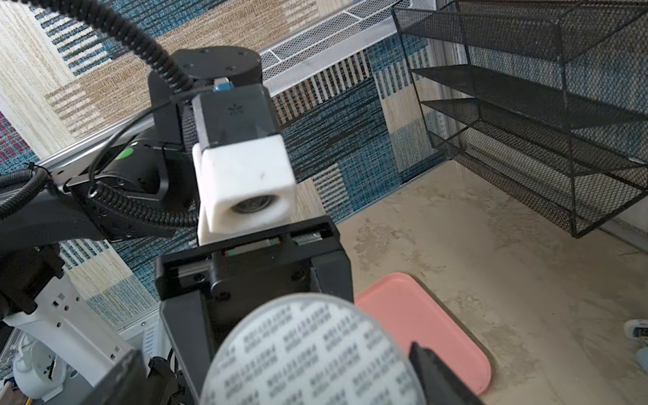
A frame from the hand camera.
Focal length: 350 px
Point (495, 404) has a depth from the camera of 49.2 centimetres.
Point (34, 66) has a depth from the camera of 53.1 centimetres.
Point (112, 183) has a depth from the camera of 26.3 centimetres.
